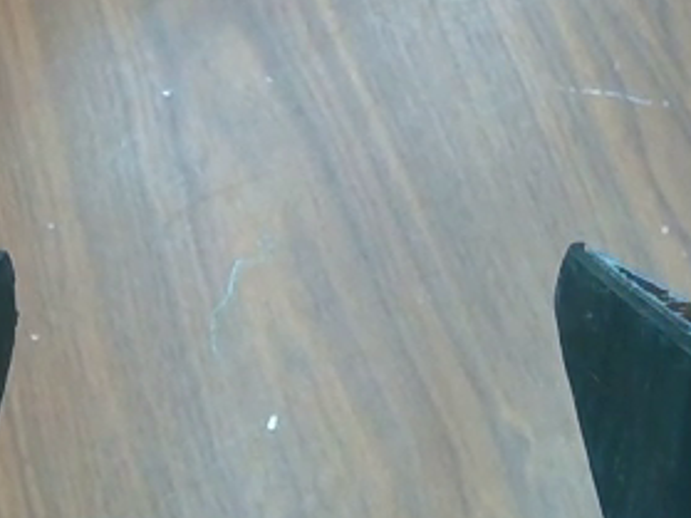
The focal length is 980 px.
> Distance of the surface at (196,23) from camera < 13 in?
No
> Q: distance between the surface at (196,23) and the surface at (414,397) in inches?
8 in
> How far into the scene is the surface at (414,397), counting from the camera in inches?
16 in
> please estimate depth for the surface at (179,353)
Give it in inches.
16 in
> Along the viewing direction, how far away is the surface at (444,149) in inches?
16 in
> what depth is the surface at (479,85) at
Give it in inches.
16 in
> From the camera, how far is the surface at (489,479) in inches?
15 in
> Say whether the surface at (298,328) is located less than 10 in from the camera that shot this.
No
